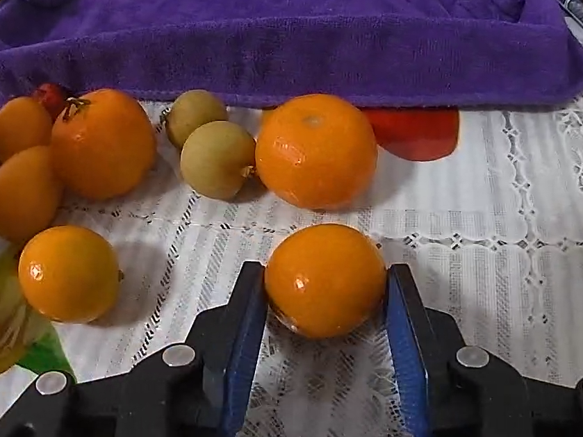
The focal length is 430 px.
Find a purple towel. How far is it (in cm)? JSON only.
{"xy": [373, 0], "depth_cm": 22.6}
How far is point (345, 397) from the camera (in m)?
0.105
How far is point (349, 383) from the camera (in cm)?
10.8
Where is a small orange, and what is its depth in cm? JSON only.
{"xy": [326, 276], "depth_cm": 10.2}
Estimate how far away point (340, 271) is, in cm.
10.3
